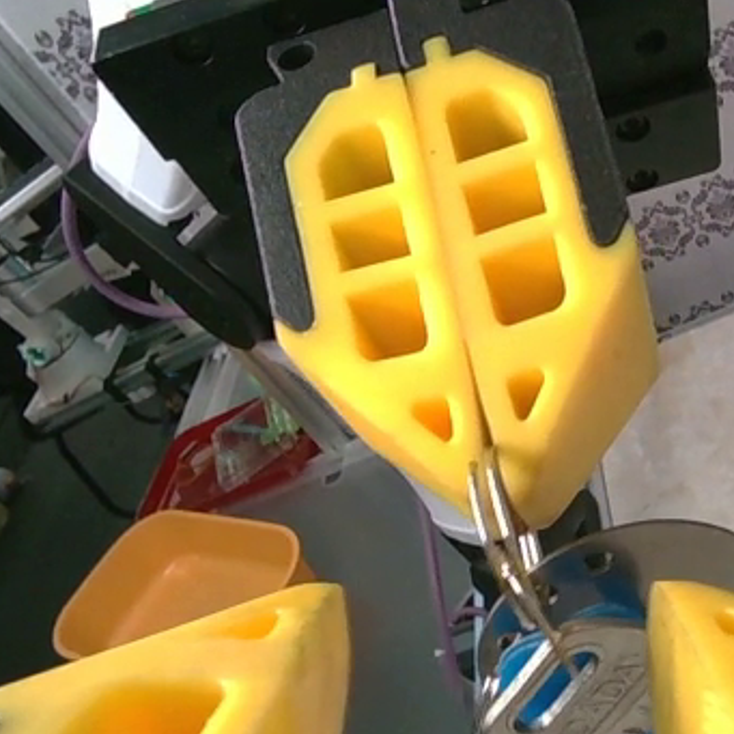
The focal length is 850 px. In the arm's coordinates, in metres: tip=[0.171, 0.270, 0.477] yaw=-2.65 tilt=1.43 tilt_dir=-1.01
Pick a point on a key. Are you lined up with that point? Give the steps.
Key: at (562, 694)
Where the gripper would land if it went straight down: below the picture
Offset right in the picture ≈ -0.005 m
Offset up in the picture ≈ 0.008 m
Picture right, in the arm's axes = (cos(yaw), sin(yaw)) = (cos(-2.65), sin(-2.65)) = (-0.882, -0.472)
Picture up, in the arm's axes = (-sin(yaw), cos(yaw)) = (0.472, -0.882)
Move = offset right × picture right + offset up × picture up = -0.005 × (-0.882, -0.472) + 0.008 × (0.472, -0.882) = (0.008, -0.005) m
Target = tip + move = (0.171, 0.270) + (0.008, -0.005) = (0.179, 0.265) m
Length of the move = √(0.008² + (-0.005)²) = 0.009 m
Lined up (within 0.02 m)? 0.009 < 0.02, so yes
